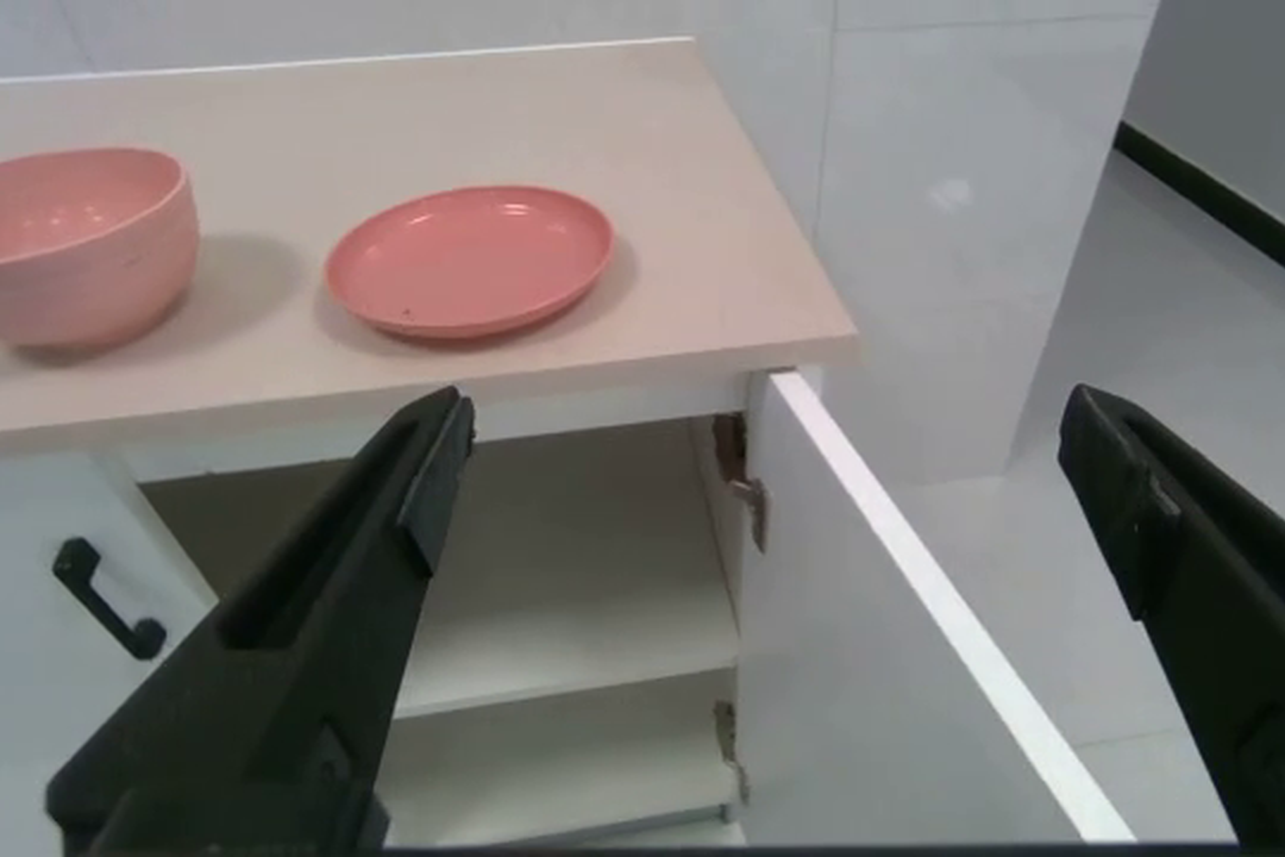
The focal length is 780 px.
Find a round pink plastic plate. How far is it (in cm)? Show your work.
Position in the image: (472, 260)
Edges: (331, 290), (611, 234)
Size in pixels = √((611 - 331)² + (290 - 234)²) = 286 px
True size ≈ 16.6 cm
Depth = focal length × true size / size in pixels = 780 × 16.6 / 286 = 45.3 cm
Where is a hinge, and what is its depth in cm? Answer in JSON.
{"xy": [748, 489], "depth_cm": 51.5}
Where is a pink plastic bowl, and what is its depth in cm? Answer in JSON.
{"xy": [77, 217], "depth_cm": 47.4}
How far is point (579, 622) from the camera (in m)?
0.71
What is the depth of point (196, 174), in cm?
60.6
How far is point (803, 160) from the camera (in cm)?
101.0
